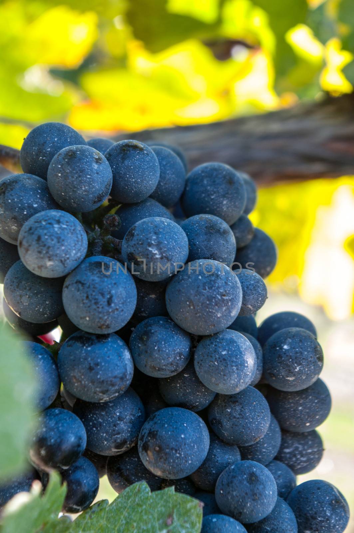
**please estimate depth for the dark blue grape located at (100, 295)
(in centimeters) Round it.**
13 centimeters.

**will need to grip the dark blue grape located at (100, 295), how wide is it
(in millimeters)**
14 millimeters.

